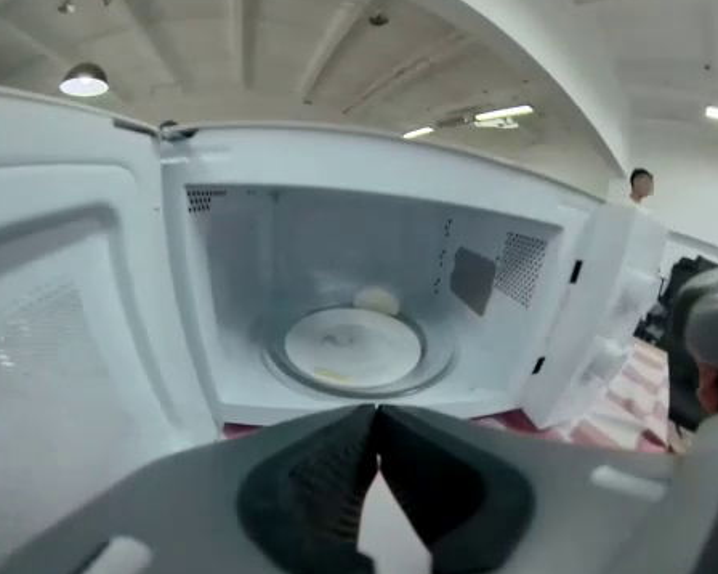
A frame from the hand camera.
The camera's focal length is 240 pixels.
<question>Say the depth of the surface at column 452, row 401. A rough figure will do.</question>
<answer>Roughly 22 cm.</answer>
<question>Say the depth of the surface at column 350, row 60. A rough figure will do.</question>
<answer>Roughly 305 cm.</answer>
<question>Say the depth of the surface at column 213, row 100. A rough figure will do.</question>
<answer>Roughly 342 cm.</answer>
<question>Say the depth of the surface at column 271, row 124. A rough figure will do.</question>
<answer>Roughly 12 cm.</answer>
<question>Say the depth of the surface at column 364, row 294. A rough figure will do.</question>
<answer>Roughly 39 cm.</answer>
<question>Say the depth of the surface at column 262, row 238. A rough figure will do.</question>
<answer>Roughly 35 cm.</answer>
